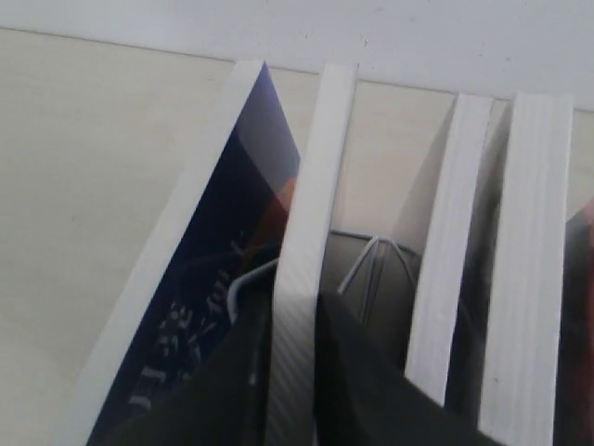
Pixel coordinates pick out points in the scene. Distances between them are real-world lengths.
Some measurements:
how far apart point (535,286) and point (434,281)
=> about 2.6 cm
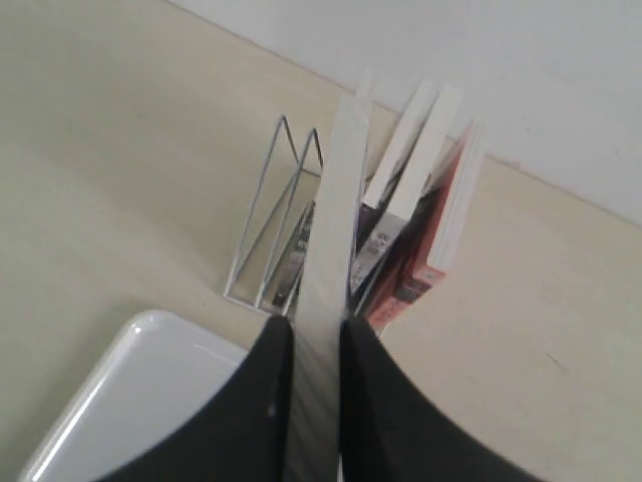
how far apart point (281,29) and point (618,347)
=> about 56.0 cm
